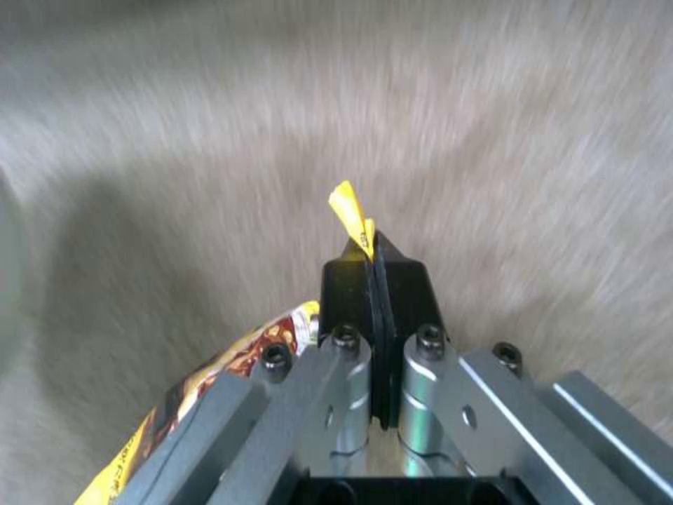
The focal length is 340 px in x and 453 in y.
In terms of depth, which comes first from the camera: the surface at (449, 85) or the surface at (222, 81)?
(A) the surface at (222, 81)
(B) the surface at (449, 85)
(B)
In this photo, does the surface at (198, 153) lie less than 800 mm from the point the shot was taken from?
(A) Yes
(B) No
(A)
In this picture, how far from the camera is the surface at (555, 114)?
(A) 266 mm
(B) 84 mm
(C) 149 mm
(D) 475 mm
(A)
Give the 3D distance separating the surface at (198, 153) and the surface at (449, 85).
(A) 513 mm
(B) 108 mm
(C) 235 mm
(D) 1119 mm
(C)
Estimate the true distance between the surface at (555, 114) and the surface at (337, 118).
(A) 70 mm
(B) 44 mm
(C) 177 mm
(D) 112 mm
(C)
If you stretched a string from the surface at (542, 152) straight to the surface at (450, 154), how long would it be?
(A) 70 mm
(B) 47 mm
(A)
